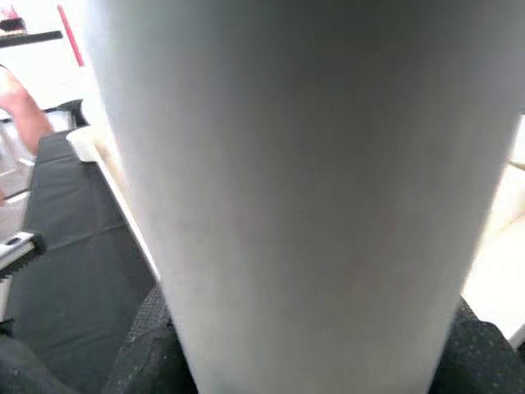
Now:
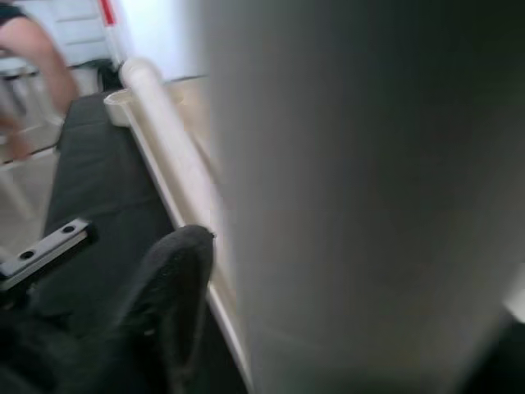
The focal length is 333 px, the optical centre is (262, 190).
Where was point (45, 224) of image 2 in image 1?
hidden
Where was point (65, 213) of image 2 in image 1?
hidden
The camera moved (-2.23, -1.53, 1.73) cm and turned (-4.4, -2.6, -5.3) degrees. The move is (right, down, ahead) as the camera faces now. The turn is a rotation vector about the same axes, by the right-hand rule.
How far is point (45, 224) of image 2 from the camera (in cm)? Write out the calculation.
In image 1: hidden, so can't triangulate
Estimated depth ≈ 35.0 cm
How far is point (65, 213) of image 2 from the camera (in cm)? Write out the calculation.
In image 1: hidden, so can't triangulate
Estimated depth ≈ 36.4 cm
